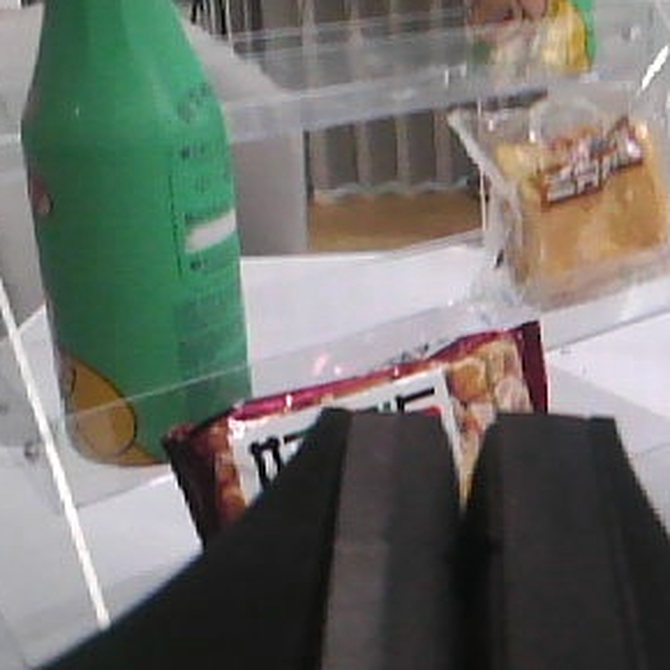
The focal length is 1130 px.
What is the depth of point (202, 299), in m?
0.378
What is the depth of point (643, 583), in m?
0.086
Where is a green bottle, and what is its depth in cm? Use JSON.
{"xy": [125, 142], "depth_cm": 35.5}
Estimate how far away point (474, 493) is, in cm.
10.4
